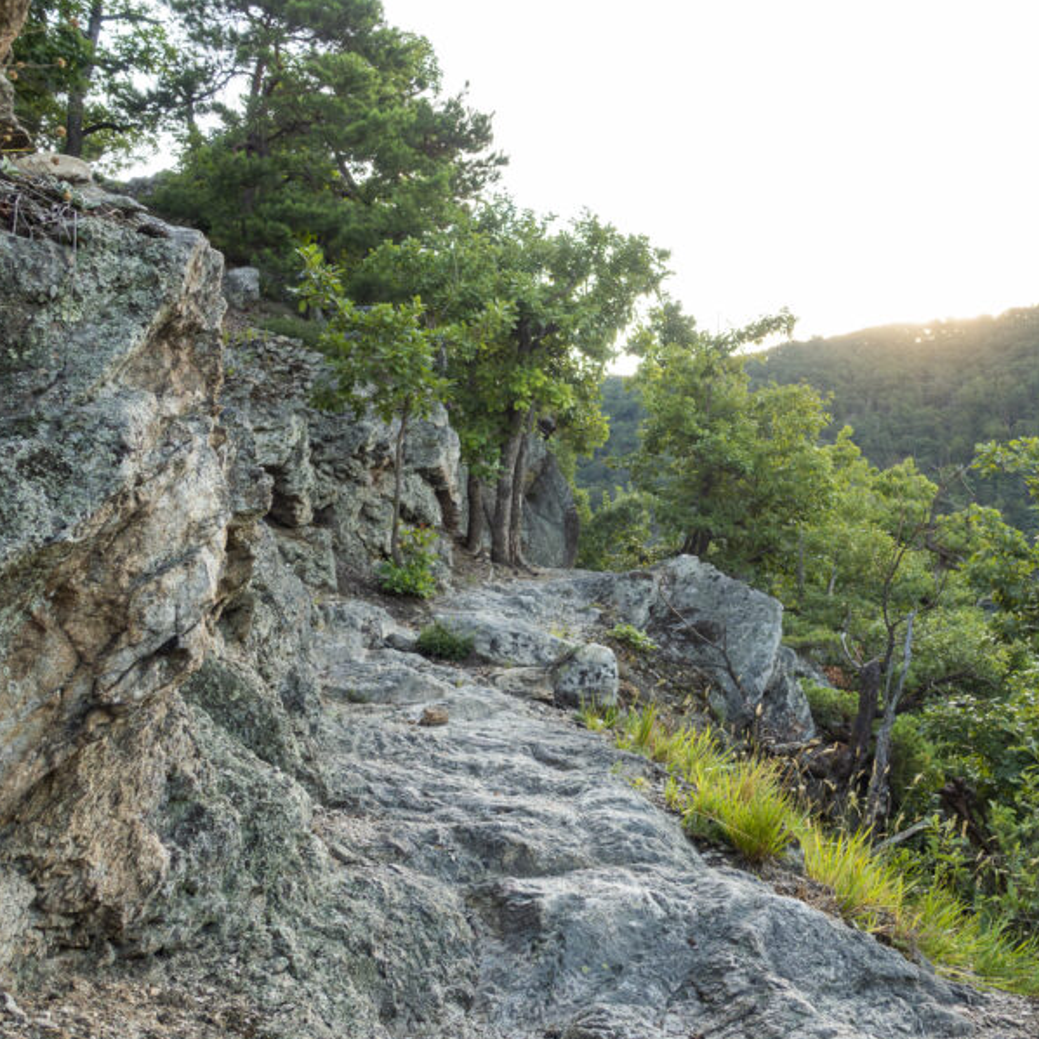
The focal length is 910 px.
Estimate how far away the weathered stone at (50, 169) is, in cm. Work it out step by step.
Endpoints: (17, 158), (94, 178)
True size: about 35.7 cm
Size in pixels = sqrt((94 - 17)^2 + (178 - 158)^2) = 80 px
Depth = focal length * true size / size in pixels = 910 * 35.7 / 80 = 406.1 cm
